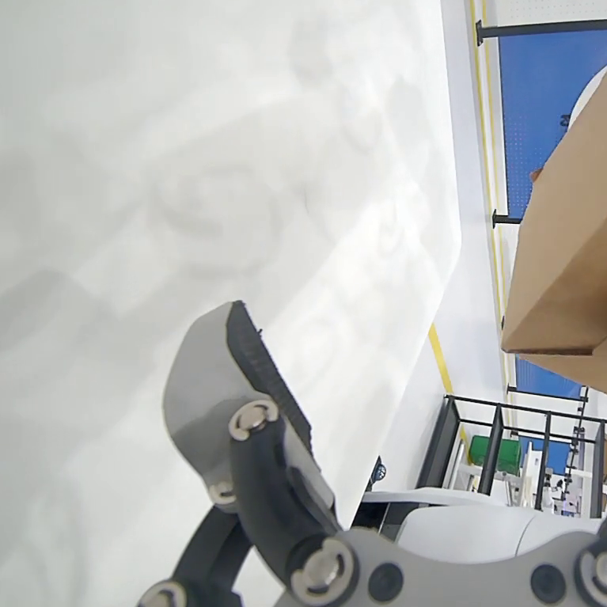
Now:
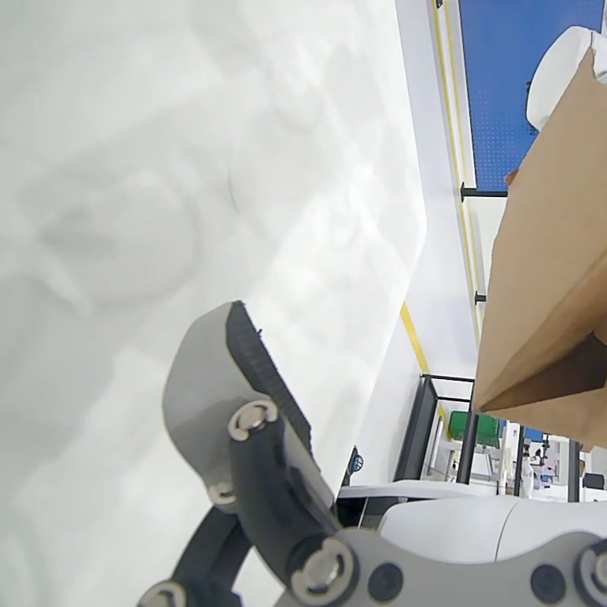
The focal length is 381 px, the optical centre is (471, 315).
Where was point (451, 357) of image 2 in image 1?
[475, 380]
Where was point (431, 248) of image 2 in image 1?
[462, 271]
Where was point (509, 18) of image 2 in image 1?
[546, 55]
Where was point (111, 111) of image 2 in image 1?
[225, 121]
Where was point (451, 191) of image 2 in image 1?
[483, 218]
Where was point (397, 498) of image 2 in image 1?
[417, 503]
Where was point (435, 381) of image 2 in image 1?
[458, 402]
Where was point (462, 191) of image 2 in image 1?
[494, 217]
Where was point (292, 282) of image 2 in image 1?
[345, 278]
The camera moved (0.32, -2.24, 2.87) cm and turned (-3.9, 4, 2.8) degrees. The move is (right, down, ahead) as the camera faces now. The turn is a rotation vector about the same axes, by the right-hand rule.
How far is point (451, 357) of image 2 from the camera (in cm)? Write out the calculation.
Match in image 1: (475, 380)
Lens distortion: small
Without the rotation = (475, 380) rotated by (3.9, -4, -2.8) degrees = (451, 354)
Shift in y = 354 − 357 = -3 px, too small to triangulate
Depth by eye ≈ 339.5 cm
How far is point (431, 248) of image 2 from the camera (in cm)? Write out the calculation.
Match in image 1: (462, 271)
Lens distortion: small
Without the rotation = (462, 271) rotated by (3.9, -4, -2.8) degrees = (432, 245)
Shift in y = 245 − 248 = -3 px, too small to triangulate
Depth by eye ≈ 266.6 cm
